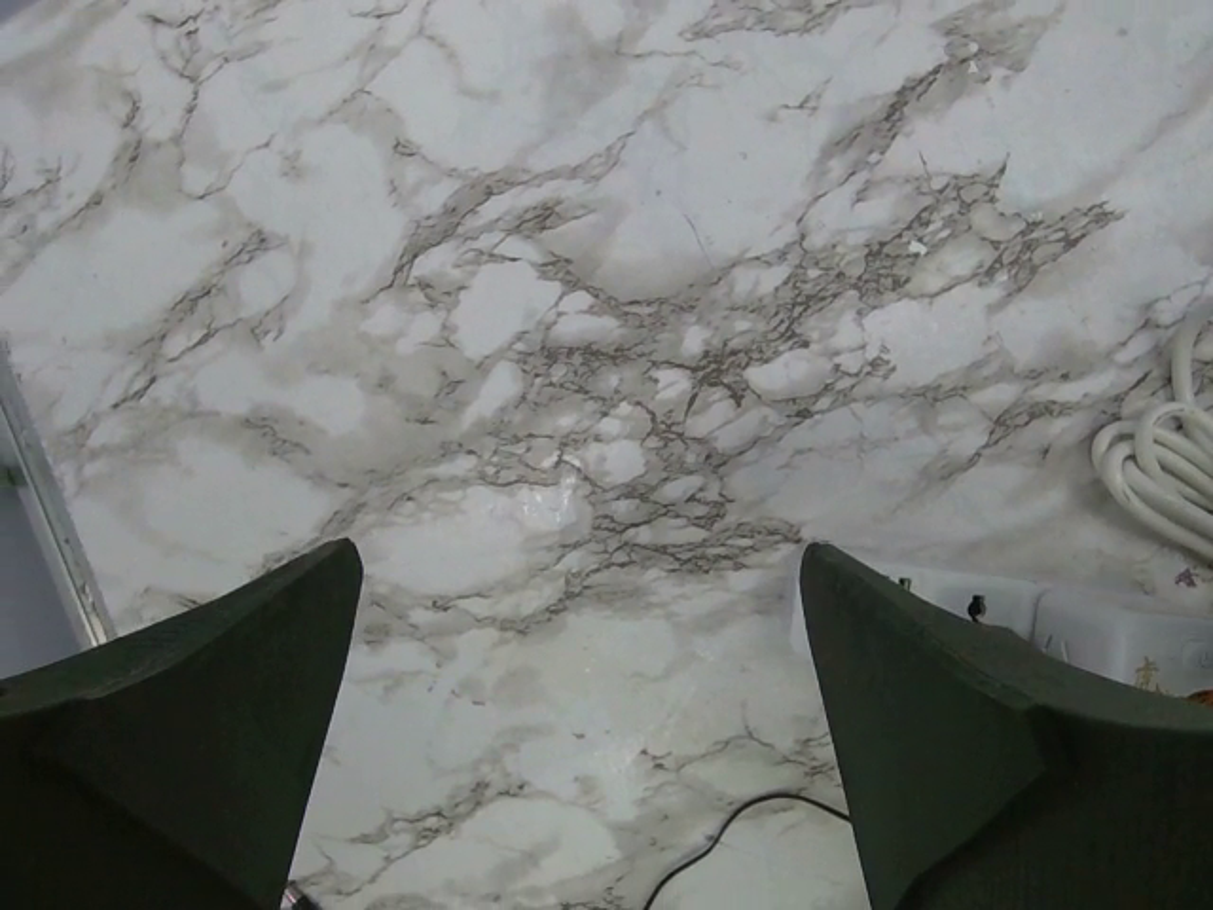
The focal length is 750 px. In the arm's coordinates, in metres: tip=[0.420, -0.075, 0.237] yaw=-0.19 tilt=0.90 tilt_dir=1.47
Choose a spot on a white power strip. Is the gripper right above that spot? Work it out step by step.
White power strip: pixel (1105, 634)
Where the gripper would land: (645, 510)
Offset right in the picture ≈ 0.170 m
Offset up in the picture ≈ -0.040 m
Picture right, in the arm's axes = (cos(yaw), sin(yaw)) = (cos(-0.19), sin(-0.19)) = (0.982, -0.189)
Picture up, in the arm's axes = (-sin(yaw), cos(yaw)) = (0.189, 0.982)
Move = offset right × picture right + offset up × picture up = 0.170 × (0.982, -0.189) + (-0.040) × (0.189, 0.982) = (0.159, -0.071) m
Target = tip + move = (0.420, -0.075) + (0.159, -0.071) = (0.579, -0.146) m
Distance to move = √(0.159² + (-0.071)²) = 0.174 m
Lined up (within 0.02 m)? 0.174 ≥ 0.02, so no
